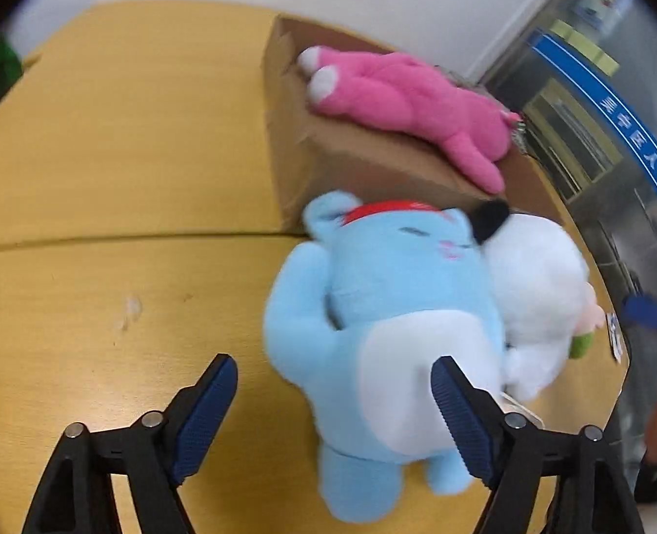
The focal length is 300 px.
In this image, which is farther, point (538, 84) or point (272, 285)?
point (538, 84)

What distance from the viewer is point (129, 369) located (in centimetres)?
15.5

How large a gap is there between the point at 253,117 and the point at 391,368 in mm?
311

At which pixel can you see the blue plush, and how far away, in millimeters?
(381, 304), 167 millimeters

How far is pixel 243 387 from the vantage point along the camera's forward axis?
182mm

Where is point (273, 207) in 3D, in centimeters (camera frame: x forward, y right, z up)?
(26.3, -4.9, 5.3)

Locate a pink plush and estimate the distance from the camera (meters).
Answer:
(406, 99), 0.333 meters

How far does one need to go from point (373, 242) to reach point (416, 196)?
0.083 meters

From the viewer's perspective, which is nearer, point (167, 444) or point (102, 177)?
point (167, 444)

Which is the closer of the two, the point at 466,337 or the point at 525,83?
the point at 466,337

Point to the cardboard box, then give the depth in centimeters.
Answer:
(293, 143), 23.1 centimeters

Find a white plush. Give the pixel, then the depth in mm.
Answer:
(537,290), 204 mm

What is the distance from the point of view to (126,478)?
0.391 ft

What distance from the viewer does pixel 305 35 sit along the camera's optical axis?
366 millimetres

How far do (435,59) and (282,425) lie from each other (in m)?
1.162

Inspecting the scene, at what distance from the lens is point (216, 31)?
0.427 m

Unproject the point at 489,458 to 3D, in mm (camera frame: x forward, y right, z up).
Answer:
(59, 42, -50)

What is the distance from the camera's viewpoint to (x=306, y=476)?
0.542ft

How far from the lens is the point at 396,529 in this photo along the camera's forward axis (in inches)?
6.34

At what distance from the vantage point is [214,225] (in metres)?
0.231

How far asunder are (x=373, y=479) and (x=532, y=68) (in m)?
1.293
